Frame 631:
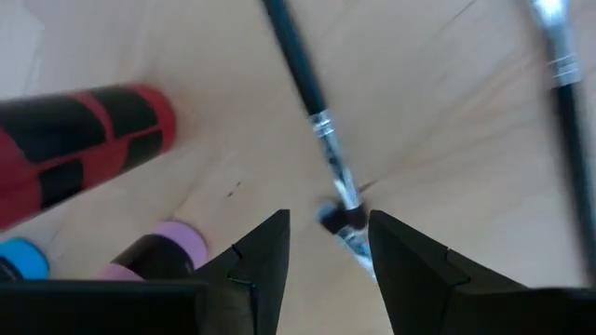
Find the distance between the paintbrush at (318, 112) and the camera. ~118 millimeters.
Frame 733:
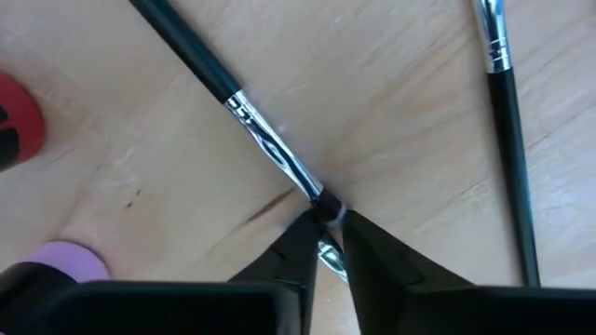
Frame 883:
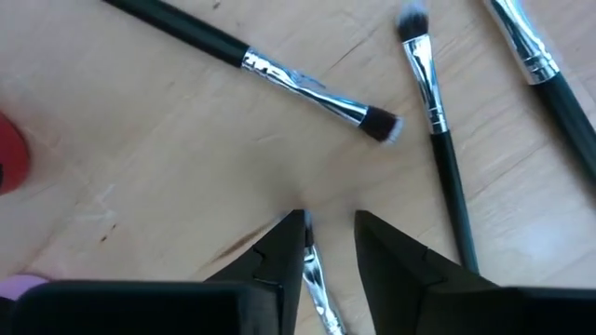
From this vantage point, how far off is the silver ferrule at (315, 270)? ~119 millimeters.
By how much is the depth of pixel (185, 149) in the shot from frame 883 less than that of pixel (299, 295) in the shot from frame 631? 50 millimeters.
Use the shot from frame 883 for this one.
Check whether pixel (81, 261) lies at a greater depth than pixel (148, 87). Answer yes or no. Yes.
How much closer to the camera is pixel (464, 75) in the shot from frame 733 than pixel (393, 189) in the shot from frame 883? 27 millimeters.
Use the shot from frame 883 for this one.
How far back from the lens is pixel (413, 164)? ~106 millimeters.
